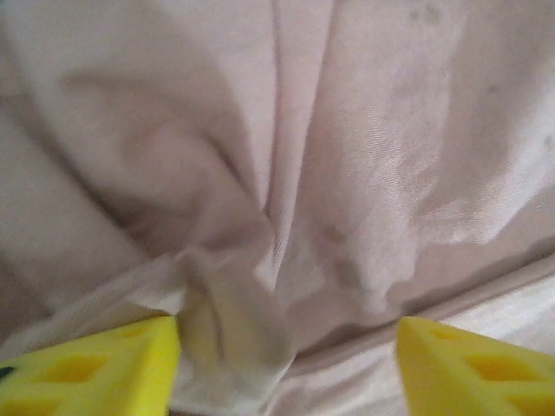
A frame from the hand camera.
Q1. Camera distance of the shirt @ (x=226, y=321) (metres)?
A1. It's about 0.086 m away.

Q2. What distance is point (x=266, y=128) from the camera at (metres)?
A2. It's roughly 0.119 m from the lens.

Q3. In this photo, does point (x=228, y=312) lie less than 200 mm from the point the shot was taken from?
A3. yes

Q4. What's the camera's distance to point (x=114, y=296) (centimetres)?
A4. 7.8 cm, roughly.

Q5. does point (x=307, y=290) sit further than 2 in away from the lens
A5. yes

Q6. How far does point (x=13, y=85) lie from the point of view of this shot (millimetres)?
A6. The depth is 116 mm.

